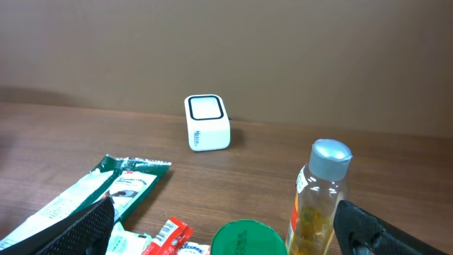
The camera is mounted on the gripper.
Q: The barcode at 170,227: lateral and vertical shift needed to align the TCP?
a. right by 6.2 cm, down by 14.2 cm b. left by 6.2 cm, up by 14.2 cm c. left by 6.2 cm, down by 14.2 cm d. right by 6.2 cm, up by 14.2 cm
A: c.
Q: Which side of the fingers is the packet at 83,193 on, and how far over?
a. left by 21.9 cm b. right by 21.9 cm
A: a.
Q: Please report the distance between the lens and the packet at 83,193.
a. 55.3 cm b. 35.3 cm c. 22.5 cm d. 86.9 cm
A: b.
Q: How far away from the viewer does the barcode at 170,227 sit?
a. 26.2 cm b. 49.3 cm
A: a.
